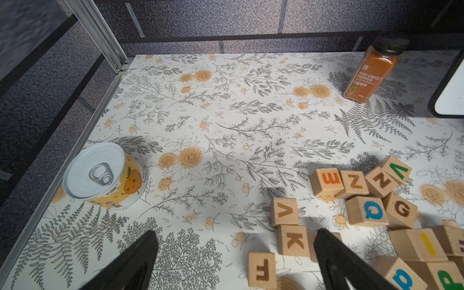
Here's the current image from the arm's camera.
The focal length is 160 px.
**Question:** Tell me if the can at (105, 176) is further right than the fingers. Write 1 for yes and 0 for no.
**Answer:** 0

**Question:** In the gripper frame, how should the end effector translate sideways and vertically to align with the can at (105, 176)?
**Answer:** left by 16.5 centimetres / down by 4.0 centimetres

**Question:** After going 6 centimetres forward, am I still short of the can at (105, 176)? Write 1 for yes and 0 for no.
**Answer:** 1

